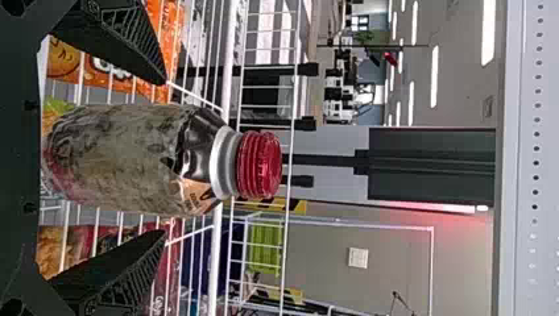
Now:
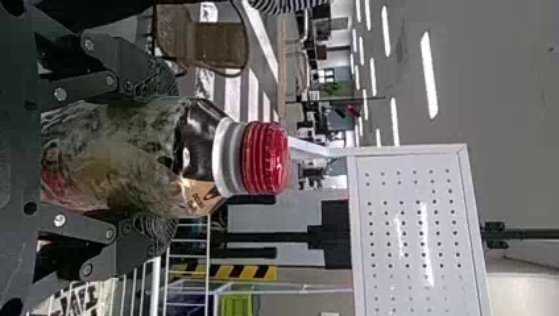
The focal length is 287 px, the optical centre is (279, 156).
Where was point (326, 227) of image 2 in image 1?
[375, 152]
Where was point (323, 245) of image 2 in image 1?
[370, 171]
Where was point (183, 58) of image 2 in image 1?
out of view
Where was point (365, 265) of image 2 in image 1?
[521, 116]
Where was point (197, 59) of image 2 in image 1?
out of view
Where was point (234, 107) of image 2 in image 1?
[265, 41]
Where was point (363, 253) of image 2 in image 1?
[519, 101]
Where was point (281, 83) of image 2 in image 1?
[314, 24]
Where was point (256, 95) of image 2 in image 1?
[287, 33]
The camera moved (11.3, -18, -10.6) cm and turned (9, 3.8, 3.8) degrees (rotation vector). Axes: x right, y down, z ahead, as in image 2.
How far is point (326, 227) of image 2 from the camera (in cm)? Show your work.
In image 1: (375, 152)
Lens distortion: small
With the camera's turn undone = (375, 152) rotated by (-9, -3.8, -3.8) degrees = (356, 191)
Parallax in y = 191 - 227 = -36 px
Pixels from centre = 191 - 156 = 35 px
Depth = (focal length * move down - pixels from centre * move ahead) / parallax = (287 * (-18) - 35 * (-10.6)) / (-36) = (-5166 - (-371)) / (-36) = -4795 / (-36) = 133.2 cm
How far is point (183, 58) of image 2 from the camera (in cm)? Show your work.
In image 1: out of view, so can't triangulate
Depth ≈ 160.5 cm
